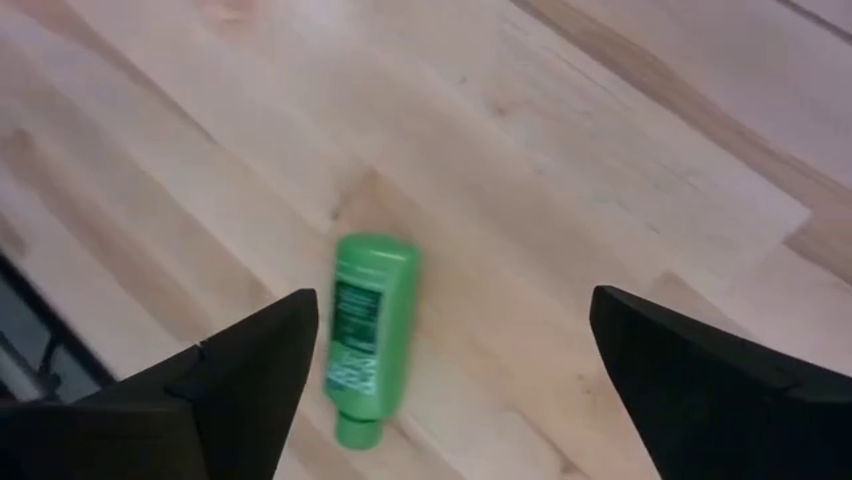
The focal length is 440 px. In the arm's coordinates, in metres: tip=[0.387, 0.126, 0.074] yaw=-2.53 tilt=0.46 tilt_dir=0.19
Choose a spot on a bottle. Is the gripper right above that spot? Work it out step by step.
Bottle: pixel (365, 332)
Spot straight below the gripper: (527, 253)
Gap right in the picture: about -0.060 m
Gap up in the picture: about -0.034 m
Picture right, in the arm's axes = (cos(yaw), sin(yaw)) = (cos(-2.53), sin(-2.53)) = (-0.819, -0.574)
Picture up, in the arm's axes = (-sin(yaw), cos(yaw)) = (0.574, -0.819)
Move = gap right * picture right + gap up * picture up = -0.060 * (-0.819, -0.574) + (-0.034) * (0.574, -0.819) = (0.030, 0.062) m
New position = tip + move = (0.387, 0.126) + (0.030, 0.062) = (0.417, 0.188) m
Length of the move = sqrt(0.030^2 + 0.062^2) = 0.069 m
Lined up (within 0.02 m)? 0.069 >= 0.02, so no
